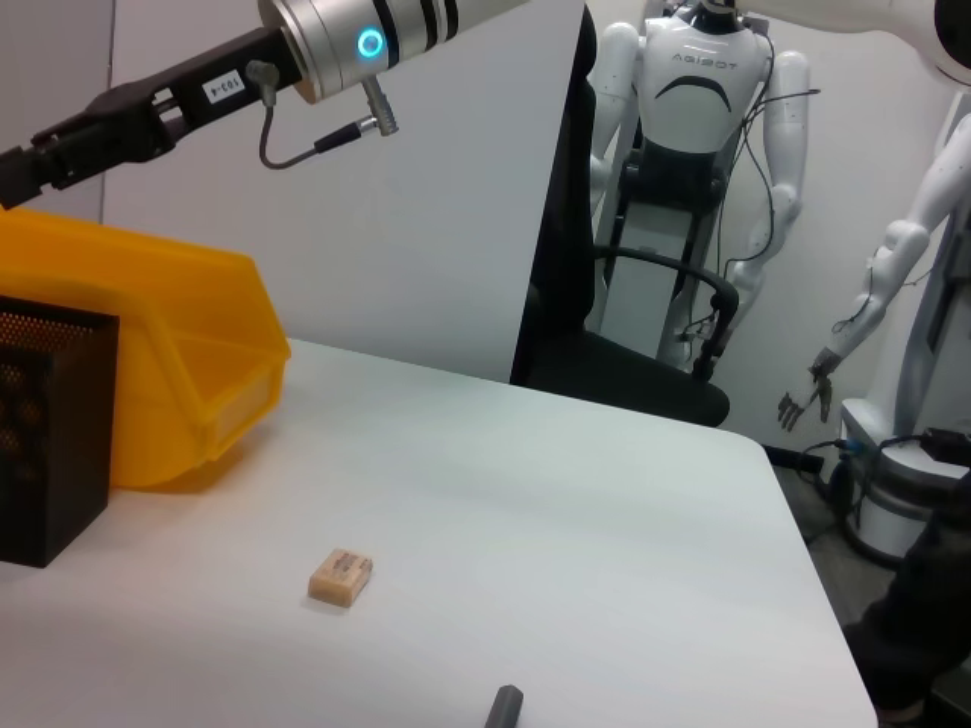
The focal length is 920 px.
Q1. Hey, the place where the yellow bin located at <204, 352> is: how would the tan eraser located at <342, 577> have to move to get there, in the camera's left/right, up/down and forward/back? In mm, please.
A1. 114 millimeters to the left; 113 millimeters up; 160 millimeters forward

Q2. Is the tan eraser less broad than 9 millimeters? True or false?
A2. False

